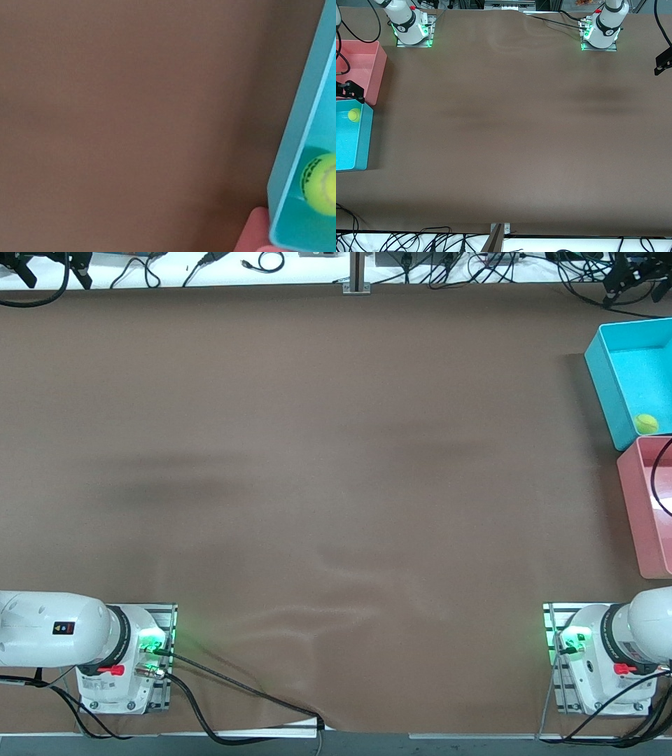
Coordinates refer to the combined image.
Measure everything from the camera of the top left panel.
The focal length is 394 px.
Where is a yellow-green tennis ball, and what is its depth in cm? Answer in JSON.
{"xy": [333, 185], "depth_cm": 40.8}
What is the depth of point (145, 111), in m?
0.454
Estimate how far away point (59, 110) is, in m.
0.463
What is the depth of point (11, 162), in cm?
49.1
